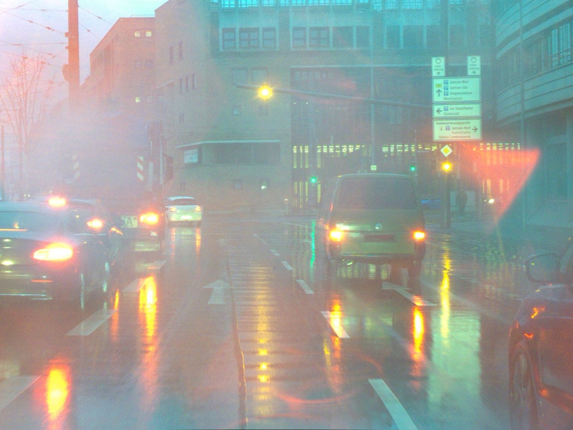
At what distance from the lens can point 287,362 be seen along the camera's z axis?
2147cm

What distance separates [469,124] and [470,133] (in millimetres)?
371

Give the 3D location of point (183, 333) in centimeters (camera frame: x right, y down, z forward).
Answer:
(-246, 282, 2937)

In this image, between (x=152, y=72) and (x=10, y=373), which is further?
(x=152, y=72)

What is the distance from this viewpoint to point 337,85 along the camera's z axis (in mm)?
56417

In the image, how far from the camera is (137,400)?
29.3m

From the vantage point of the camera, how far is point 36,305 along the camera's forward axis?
46.2 feet

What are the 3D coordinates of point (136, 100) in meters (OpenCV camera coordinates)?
(-3.60, -2.73, 29.36)

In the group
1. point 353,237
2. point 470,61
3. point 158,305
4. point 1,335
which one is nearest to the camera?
point 1,335

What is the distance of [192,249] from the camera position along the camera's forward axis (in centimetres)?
2956

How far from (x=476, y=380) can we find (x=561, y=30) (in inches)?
1079

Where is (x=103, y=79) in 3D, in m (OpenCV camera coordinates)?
(-4.37, -3.21, 29.27)

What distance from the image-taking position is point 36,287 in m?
14.0

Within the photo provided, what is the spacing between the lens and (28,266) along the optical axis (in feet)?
46.0

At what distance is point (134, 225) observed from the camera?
29324 millimetres

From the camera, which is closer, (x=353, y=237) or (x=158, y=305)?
(x=353, y=237)

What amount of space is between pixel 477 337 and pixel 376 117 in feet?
36.1

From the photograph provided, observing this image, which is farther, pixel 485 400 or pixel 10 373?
pixel 485 400

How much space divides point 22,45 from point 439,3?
24.1 metres

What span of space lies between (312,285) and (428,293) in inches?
1394

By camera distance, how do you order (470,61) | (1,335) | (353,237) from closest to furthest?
1. (1,335)
2. (353,237)
3. (470,61)

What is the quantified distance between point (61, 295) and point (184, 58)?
1585 centimetres

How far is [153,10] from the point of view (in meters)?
29.2
